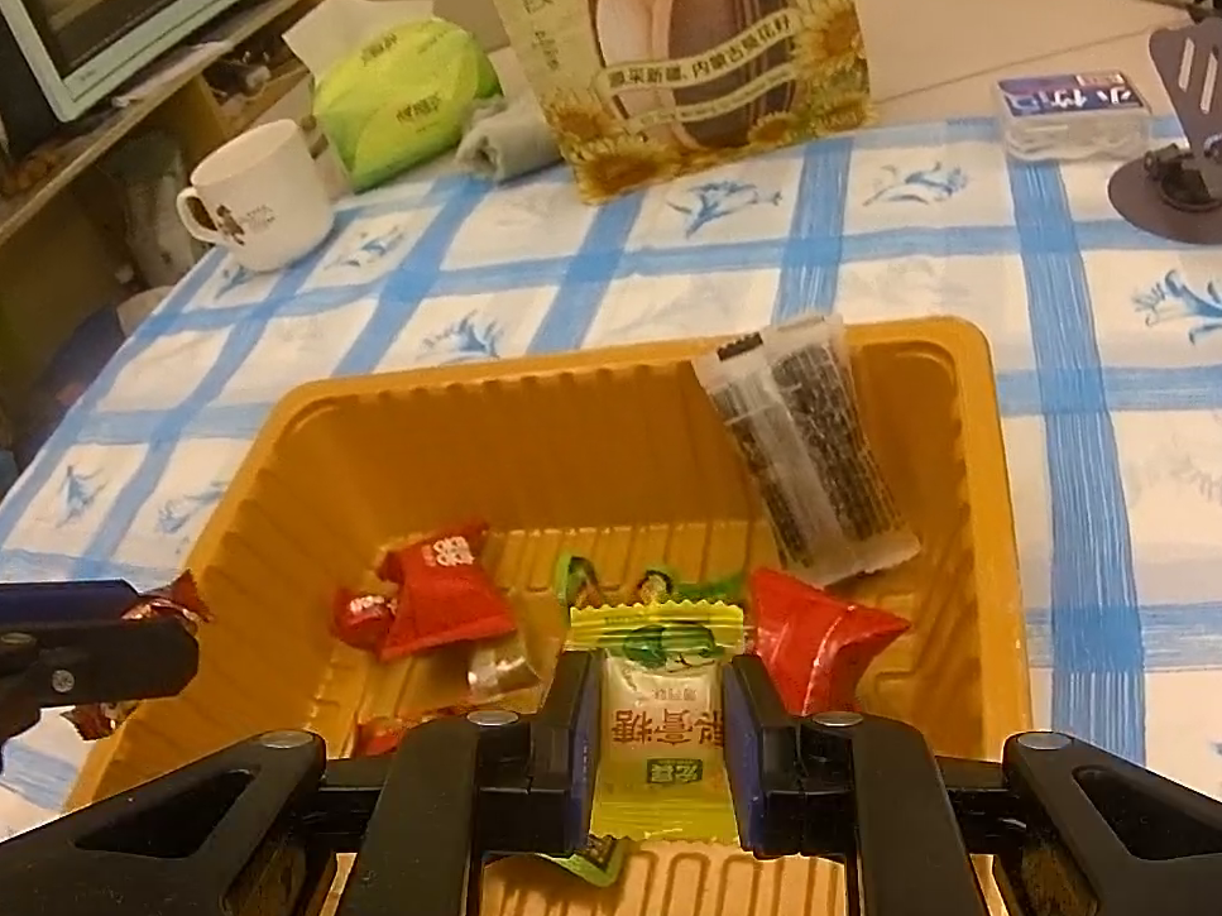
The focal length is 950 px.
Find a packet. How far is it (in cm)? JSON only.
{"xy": [659, 782], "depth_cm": 13.1}
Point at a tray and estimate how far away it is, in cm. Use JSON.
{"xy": [609, 458], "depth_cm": 34.7}
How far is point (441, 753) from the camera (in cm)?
8.5
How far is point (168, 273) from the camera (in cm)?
124.4
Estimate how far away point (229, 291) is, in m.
0.627
